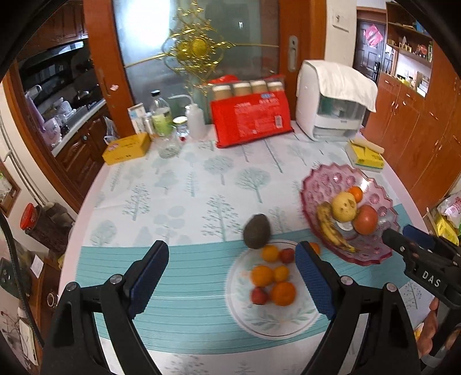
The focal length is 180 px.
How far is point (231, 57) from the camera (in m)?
0.515
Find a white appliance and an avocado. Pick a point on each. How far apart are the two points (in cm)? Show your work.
White appliance: at (335, 95), depth ≈ 40.8 cm
Avocado: at (256, 231), depth ≈ 31.9 cm
Difference in the image plane ≈ 46.2 cm
Depth difference = 40.8 - 31.9 = 8.9 cm
Distance = sqrt(difference in the image plane^2 + depth difference^2) = sqrt(46.2^2 + 8.9^2) = 47.0 cm
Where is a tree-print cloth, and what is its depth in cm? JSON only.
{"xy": [194, 201], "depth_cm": 43.7}
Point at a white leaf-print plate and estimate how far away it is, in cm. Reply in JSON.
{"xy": [269, 322], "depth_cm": 25.1}
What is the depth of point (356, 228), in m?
0.328
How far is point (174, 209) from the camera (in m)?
0.423
